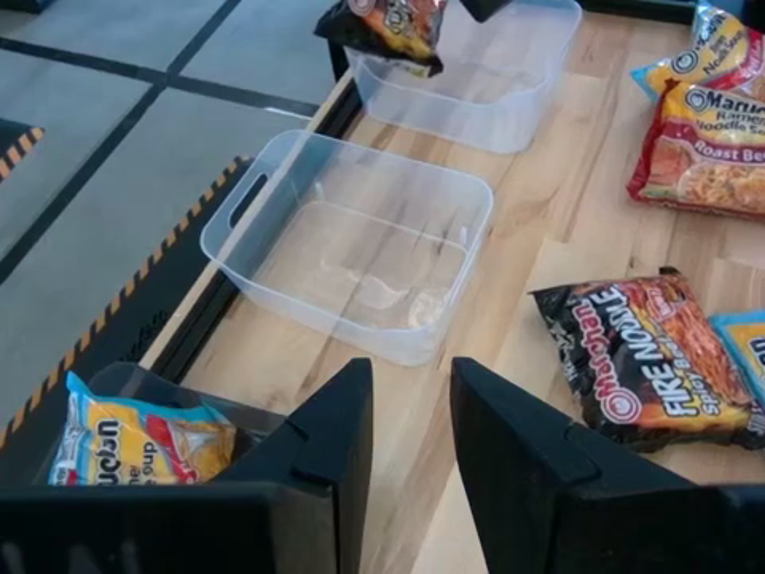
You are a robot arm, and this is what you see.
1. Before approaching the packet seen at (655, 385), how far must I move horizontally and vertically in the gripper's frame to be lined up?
Right: 18.1cm; down: 11.5cm.
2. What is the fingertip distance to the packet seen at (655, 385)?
29.1cm.
